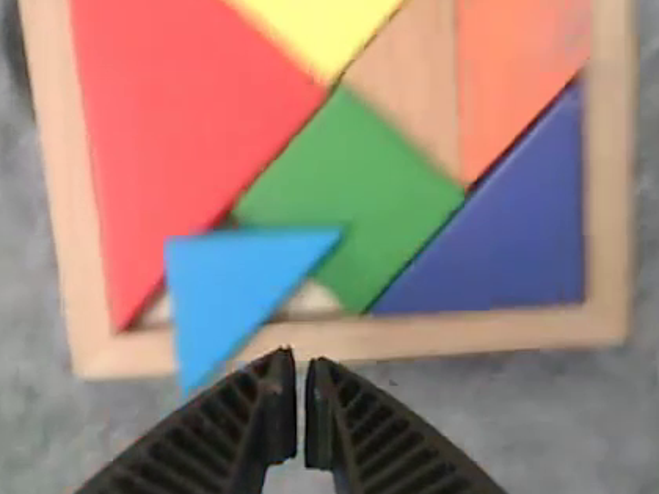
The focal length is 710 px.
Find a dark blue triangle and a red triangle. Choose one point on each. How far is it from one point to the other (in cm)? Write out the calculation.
Dark blue triangle: pixel (512, 228), depth ~ 16.0 cm
Red triangle: pixel (159, 119), depth ~ 15.1 cm
Offset across the image ~ 8.0 cm
Depth offset = 16.0 - 15.1 = 0.9 cm
Total distance = sqrt(offset across the image**2 + depth offset**2) = sqrt(8.0**2 + 0.9**2) = 8.1 cm
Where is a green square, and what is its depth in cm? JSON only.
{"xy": [363, 184], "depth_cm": 15.5}
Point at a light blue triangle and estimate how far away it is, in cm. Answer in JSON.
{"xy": [223, 292], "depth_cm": 15.3}
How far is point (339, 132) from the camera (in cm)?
15.3
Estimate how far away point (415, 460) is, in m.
0.100
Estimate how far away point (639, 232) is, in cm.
16.7
